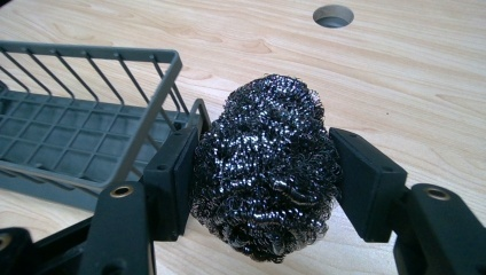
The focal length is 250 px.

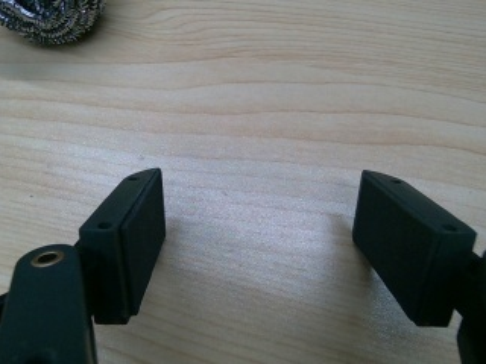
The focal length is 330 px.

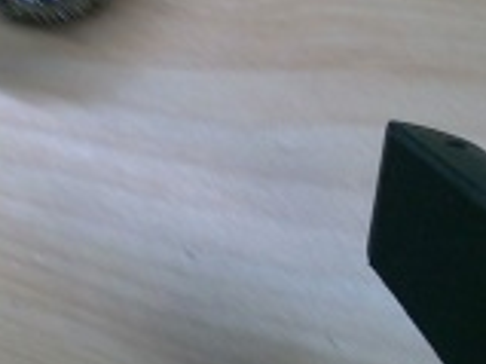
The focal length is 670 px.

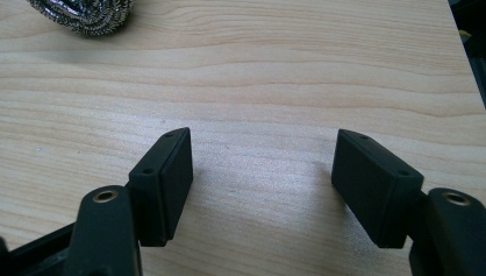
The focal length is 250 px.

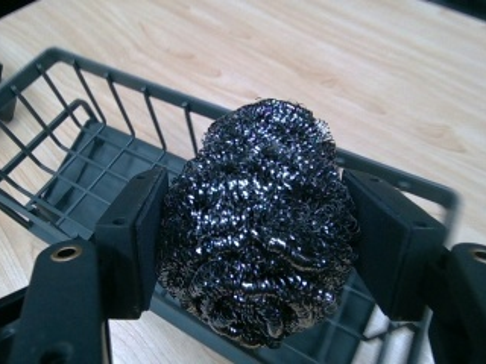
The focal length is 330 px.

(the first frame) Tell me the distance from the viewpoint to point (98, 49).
16.4 cm
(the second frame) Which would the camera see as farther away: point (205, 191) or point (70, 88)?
point (70, 88)
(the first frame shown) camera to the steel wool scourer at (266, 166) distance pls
7.4 cm
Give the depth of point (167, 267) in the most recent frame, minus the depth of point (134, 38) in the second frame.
-6.4 cm
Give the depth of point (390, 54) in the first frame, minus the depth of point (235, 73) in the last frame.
-6.1 cm
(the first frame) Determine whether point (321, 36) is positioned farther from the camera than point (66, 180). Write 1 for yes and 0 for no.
1
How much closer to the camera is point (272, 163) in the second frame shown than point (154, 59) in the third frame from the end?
4.7 cm
